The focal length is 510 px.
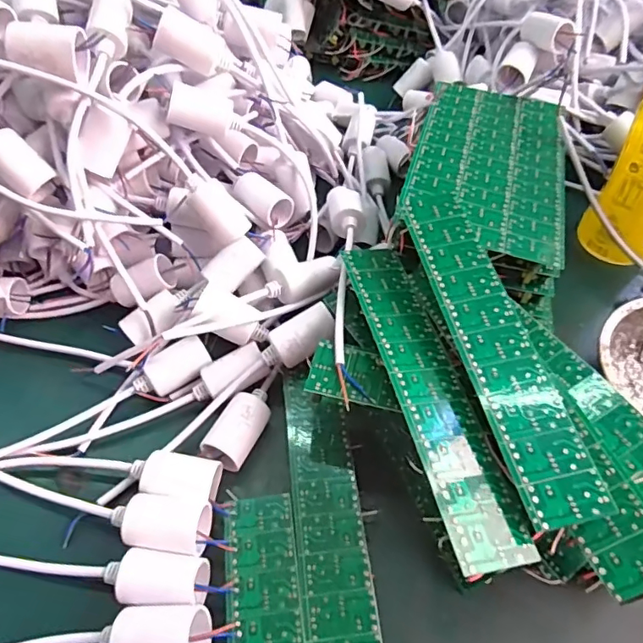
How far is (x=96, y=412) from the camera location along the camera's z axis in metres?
0.35

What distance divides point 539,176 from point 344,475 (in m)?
0.26

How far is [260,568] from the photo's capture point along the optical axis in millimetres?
281

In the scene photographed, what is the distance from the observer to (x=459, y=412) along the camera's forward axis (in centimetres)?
26.6

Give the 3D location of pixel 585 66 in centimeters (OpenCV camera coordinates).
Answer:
(25.2, -24.4, 48.8)

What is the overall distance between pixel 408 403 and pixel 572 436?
0.08 m

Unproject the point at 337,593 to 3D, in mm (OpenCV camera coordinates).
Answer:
(9, 145, 273)

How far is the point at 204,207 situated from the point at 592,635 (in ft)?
1.15

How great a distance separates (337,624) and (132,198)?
1.026 feet

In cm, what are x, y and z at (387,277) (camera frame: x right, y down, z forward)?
(4.2, -2.9, 32.9)

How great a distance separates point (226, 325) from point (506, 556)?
21.4 centimetres

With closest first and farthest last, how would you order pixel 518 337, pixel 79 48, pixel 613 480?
pixel 613 480 < pixel 518 337 < pixel 79 48

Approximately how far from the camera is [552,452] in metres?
0.24

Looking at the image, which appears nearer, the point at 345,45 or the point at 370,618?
the point at 370,618

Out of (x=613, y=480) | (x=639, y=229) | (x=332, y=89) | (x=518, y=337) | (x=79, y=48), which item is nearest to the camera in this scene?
(x=613, y=480)

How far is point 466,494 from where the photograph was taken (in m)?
0.24

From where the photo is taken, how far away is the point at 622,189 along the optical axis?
0.40 metres

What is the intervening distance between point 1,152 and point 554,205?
1.232 feet

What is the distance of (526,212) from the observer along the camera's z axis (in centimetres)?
35.3

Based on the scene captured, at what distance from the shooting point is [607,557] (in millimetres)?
230

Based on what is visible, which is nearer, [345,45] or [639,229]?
[639,229]

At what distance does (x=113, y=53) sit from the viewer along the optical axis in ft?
1.17

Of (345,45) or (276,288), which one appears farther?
(345,45)
